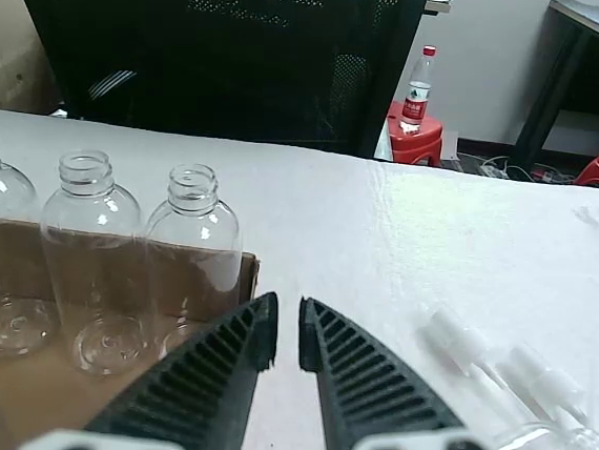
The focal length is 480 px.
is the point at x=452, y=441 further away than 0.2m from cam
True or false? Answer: False.
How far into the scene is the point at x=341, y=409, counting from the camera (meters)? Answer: 0.090
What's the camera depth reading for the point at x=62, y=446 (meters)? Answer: 0.072
